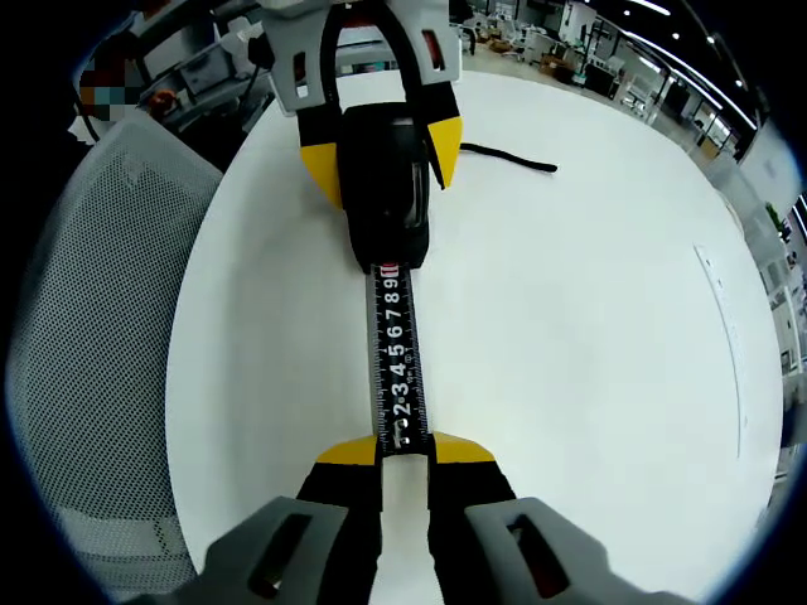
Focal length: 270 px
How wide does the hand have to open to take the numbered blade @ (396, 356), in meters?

around 0.022 m

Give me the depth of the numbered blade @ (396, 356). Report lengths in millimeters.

around 131 mm

